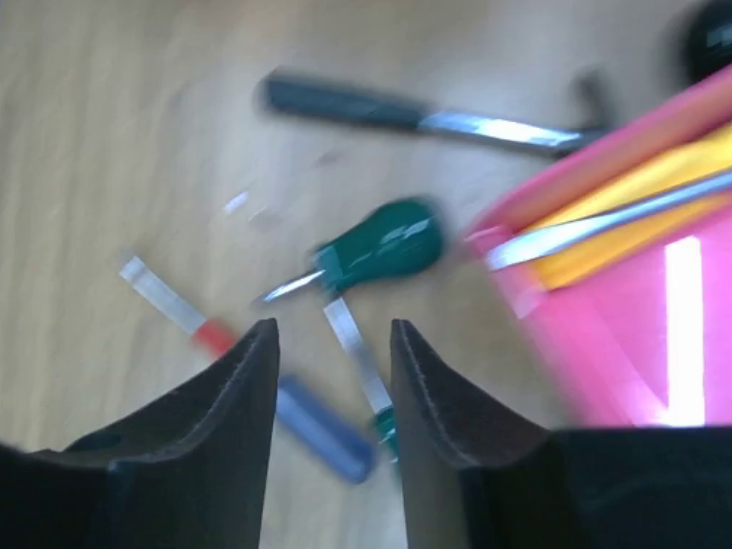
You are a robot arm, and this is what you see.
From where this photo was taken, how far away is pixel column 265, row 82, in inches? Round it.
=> 11 in
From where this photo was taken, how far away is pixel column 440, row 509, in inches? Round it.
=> 3 in
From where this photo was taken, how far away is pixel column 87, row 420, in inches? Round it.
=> 11 in
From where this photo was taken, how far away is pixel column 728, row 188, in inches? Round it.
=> 6 in
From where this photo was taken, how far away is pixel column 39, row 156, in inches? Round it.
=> 11 in
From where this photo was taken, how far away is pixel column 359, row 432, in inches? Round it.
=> 11 in
